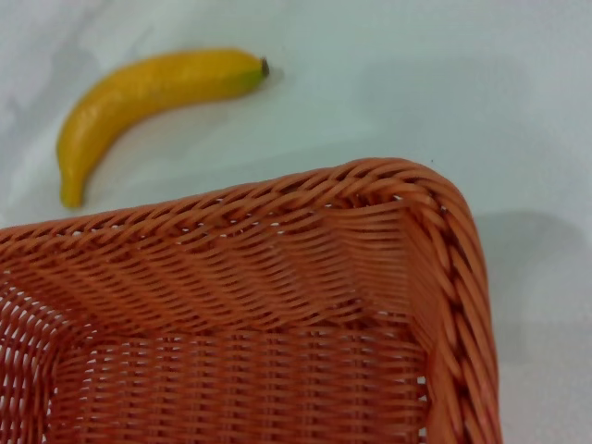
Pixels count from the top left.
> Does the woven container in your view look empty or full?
The visible part of the basket looks empty.
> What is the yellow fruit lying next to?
The banana is lying next to the woven basket.
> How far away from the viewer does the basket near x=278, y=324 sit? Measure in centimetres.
29.7 centimeters.
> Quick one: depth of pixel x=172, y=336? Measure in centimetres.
31.7 centimeters.
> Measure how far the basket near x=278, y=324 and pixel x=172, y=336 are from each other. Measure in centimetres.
6.5 centimeters.
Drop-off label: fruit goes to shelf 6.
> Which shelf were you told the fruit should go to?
Shelf 6.
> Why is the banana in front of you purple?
It isn't purple; it's yellow.
